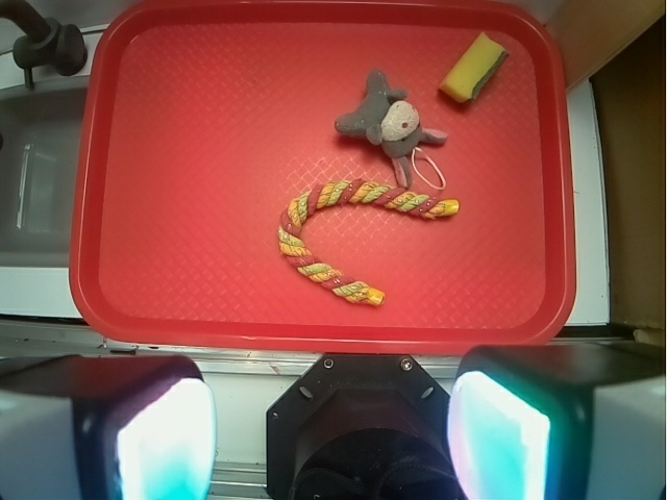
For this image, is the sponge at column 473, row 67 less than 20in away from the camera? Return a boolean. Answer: True
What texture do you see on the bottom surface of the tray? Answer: It has a raised, crosshatched diamond-like texture.
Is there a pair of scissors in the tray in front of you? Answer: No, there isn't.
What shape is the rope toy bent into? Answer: A curved U shape.
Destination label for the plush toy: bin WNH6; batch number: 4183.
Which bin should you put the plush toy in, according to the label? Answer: Bin WNH6.
